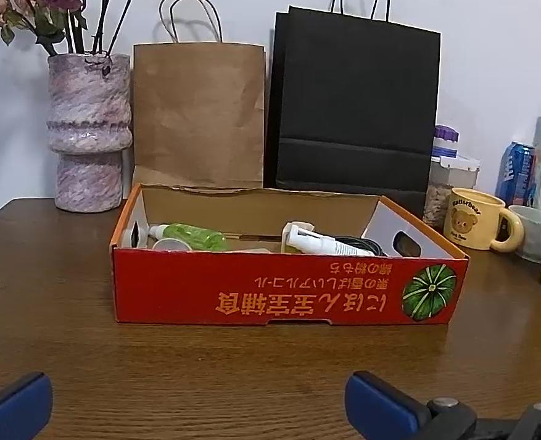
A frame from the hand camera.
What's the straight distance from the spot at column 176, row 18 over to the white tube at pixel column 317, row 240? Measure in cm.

44.6 cm

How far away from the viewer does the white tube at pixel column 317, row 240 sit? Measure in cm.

51.2 cm

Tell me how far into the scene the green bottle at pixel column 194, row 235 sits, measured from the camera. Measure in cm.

49.3 cm

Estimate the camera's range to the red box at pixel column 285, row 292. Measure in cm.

38.7 cm

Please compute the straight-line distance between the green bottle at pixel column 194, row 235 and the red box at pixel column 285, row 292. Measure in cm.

14.9 cm

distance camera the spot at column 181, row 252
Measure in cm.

35.8 cm

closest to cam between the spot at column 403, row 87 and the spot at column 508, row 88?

The spot at column 403, row 87

